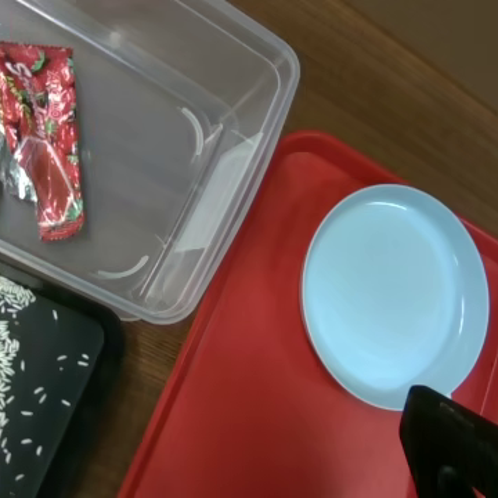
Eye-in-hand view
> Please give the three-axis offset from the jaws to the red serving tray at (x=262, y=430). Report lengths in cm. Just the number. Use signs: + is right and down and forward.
[5.7, 20.3, 17.7]
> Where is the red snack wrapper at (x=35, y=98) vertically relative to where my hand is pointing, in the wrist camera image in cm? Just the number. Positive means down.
-3.0
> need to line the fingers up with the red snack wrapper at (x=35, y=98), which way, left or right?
left
